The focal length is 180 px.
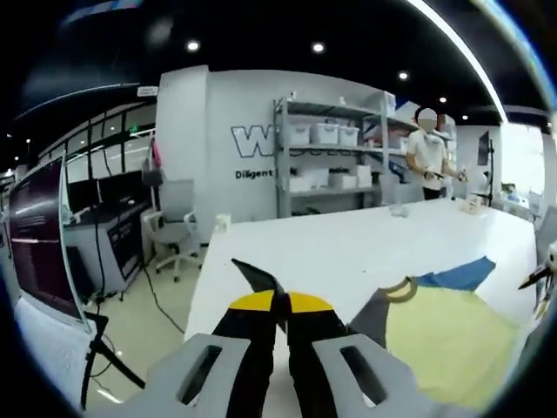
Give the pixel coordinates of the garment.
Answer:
(444,326)

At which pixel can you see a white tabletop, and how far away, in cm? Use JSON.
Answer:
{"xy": [348, 252], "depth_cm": 60.8}

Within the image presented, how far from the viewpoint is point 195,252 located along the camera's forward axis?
2.096m

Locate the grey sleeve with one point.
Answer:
[257,277]

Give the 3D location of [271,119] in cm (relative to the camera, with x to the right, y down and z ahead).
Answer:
(-15.7, -127.7, 245.7)

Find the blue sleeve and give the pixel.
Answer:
(457, 273)

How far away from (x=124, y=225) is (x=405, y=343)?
2171 mm

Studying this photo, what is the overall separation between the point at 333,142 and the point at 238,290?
206.1 cm

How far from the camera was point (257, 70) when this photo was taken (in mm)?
2235

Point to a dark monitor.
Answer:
[39, 235]

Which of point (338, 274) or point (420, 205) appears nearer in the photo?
point (338, 274)

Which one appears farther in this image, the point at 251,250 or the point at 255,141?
the point at 255,141

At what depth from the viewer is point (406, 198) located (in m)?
1.329

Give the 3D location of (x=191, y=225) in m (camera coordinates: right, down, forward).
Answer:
(-0.920, 0.180, 1.729)

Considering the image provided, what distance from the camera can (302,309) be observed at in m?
0.079

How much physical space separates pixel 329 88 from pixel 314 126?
3.874 feet

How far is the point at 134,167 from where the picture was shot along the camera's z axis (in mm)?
2408

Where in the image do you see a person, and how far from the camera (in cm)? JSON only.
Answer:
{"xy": [428, 157], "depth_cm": 128.2}

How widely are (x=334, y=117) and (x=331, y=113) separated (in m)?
0.226

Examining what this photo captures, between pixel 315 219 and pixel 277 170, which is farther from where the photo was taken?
pixel 277 170

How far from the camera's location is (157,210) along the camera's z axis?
1.932m

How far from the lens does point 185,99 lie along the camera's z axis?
1.877 meters

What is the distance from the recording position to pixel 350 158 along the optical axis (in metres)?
2.872
